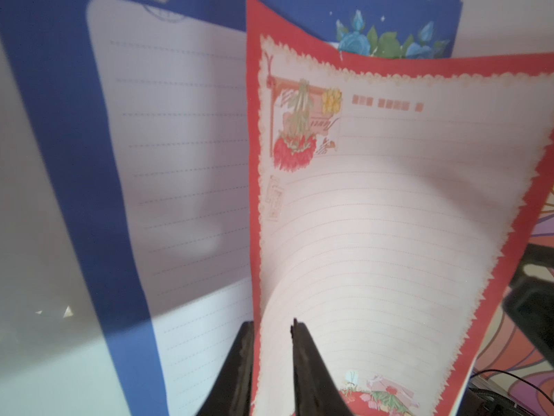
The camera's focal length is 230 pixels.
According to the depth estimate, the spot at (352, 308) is 6.0 in from the camera.
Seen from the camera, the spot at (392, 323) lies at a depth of 6.3 in.
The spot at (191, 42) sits 3.0 in from the camera.
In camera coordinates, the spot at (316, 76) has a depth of 3.7 in.
